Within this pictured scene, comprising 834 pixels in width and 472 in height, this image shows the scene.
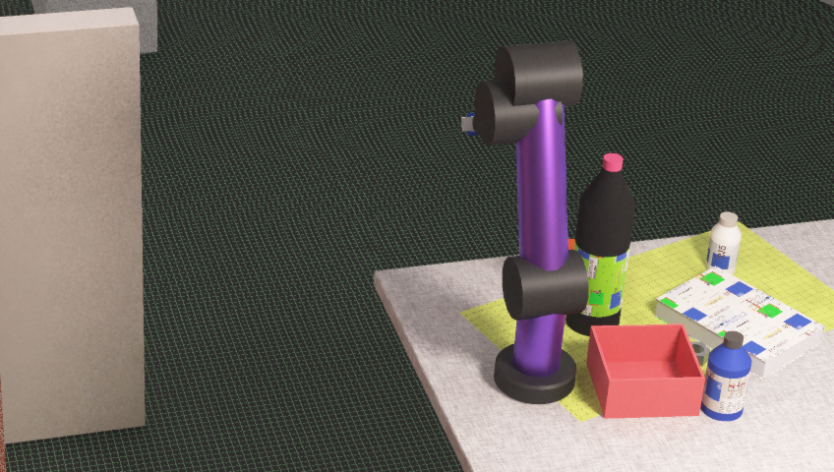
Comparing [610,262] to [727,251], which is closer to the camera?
[610,262]

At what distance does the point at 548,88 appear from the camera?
301.1 centimetres

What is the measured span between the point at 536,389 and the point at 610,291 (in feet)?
0.779

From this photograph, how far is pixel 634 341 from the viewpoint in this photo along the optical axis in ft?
10.676

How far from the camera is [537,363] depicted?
10.357ft

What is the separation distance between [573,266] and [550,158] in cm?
17.2

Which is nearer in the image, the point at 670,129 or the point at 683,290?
the point at 683,290

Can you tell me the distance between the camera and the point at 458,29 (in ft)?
19.340

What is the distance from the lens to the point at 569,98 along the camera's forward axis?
3036mm

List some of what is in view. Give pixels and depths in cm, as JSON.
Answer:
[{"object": "bottle", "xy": [727, 379], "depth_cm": 312.0}]

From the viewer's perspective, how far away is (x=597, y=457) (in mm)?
3068

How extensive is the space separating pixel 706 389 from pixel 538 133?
1.594 feet

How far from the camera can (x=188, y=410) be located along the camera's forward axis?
14.184 ft

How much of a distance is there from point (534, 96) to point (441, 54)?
2.765 metres

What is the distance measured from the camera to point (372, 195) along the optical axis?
16.733 feet

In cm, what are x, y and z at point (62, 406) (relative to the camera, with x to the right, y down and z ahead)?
(-72.1, 34.7, 417.9)

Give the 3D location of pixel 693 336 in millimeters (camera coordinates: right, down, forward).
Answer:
(451, 164, 3343)

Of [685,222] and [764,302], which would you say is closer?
[764,302]
